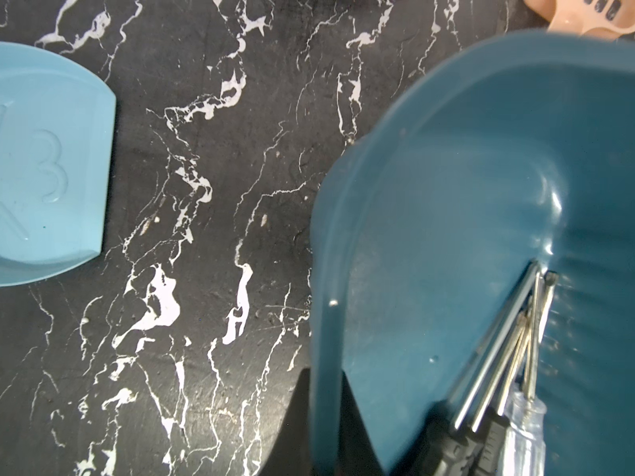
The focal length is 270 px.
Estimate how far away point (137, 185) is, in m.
0.19
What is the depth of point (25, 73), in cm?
18.6
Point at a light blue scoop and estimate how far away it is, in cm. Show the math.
Position in the image: (32, 106)
Endpoints: (33, 47), (33, 280)
Size in the image = 280 - 47 = 233 px
True size ~ 14.8 cm
Depth = focal length * true size / size in the image = 270 * 14.8 / 233 = 17.2 cm
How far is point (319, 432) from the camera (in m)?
0.06
